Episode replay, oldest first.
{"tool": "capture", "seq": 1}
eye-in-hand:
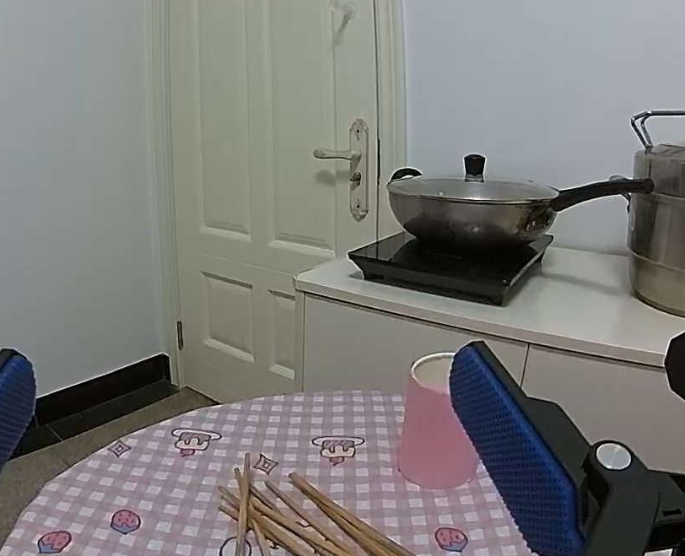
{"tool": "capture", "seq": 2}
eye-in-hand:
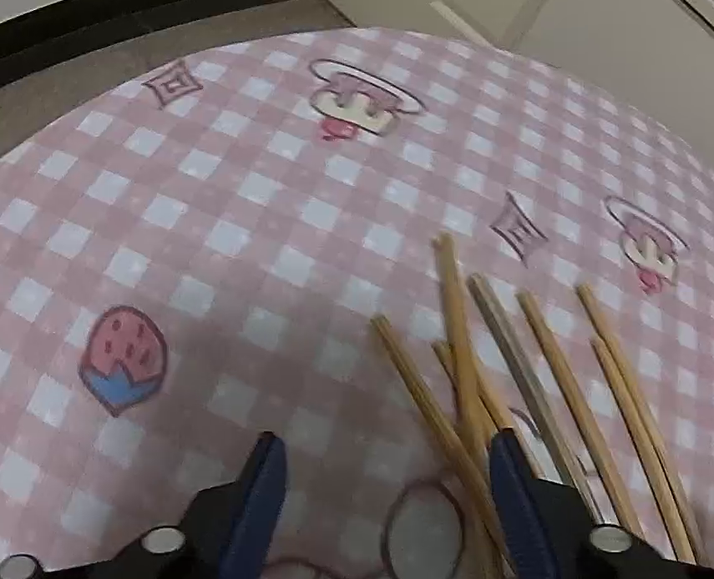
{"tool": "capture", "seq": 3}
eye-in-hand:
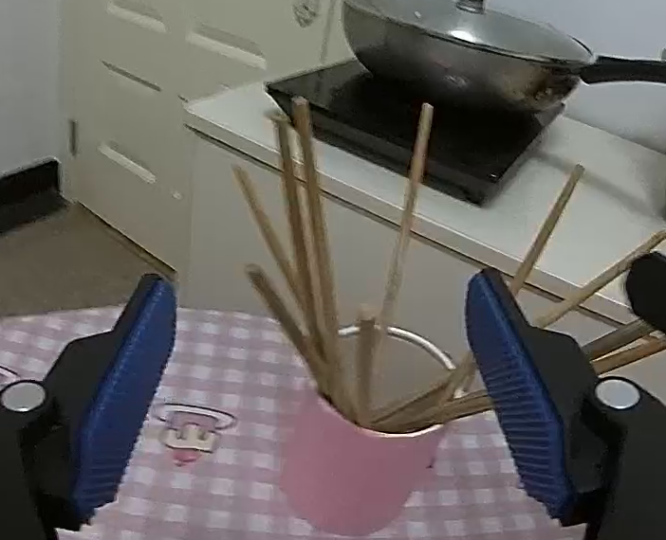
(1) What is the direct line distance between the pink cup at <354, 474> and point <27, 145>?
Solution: 1.691 meters.
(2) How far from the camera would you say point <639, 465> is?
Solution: 0.072 meters.
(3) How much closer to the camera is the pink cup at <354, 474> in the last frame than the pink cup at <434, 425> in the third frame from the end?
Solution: 0.158 meters.
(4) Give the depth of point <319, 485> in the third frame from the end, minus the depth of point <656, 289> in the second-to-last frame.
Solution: 0.263 meters.
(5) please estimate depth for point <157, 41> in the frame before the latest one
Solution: 1.220 meters.
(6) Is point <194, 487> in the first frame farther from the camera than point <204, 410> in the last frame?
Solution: Yes.
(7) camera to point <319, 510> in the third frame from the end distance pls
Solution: 0.438 meters.
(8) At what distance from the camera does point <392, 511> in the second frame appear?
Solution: 0.137 meters.
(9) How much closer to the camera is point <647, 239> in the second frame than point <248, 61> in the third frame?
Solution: 0.950 meters.
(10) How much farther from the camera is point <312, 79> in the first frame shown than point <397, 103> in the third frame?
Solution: 0.684 meters.
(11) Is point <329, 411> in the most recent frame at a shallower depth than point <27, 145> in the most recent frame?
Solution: Yes.
